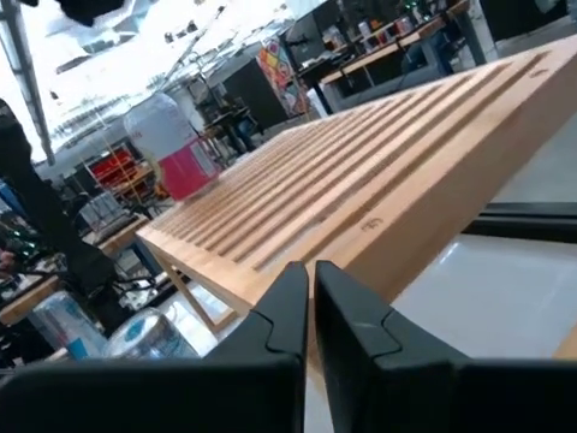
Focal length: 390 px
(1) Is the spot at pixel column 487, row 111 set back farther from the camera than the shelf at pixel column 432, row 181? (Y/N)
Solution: Y
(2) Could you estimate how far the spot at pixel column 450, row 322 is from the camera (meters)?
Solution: 0.314 m
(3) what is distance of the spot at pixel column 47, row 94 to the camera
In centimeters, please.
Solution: 393.8 cm
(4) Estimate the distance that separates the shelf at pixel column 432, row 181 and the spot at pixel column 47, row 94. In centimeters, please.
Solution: 474.1 cm
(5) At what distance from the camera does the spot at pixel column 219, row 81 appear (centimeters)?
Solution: 453.7 cm
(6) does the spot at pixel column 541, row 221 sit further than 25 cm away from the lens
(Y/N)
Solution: Y
